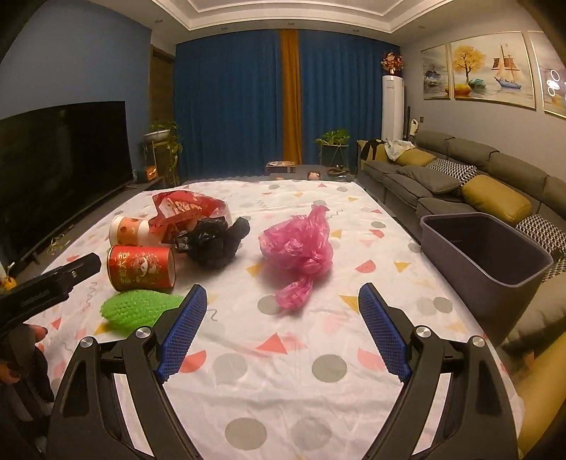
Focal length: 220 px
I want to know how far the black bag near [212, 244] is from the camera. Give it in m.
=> 0.278
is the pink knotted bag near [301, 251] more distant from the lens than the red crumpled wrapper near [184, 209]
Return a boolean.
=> false
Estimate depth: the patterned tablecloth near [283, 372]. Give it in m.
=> 0.166
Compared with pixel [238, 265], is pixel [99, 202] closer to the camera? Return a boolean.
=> false
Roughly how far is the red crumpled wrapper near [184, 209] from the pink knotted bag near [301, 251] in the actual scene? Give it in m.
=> 0.182
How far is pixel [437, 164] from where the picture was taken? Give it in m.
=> 1.707
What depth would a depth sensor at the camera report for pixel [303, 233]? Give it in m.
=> 0.273
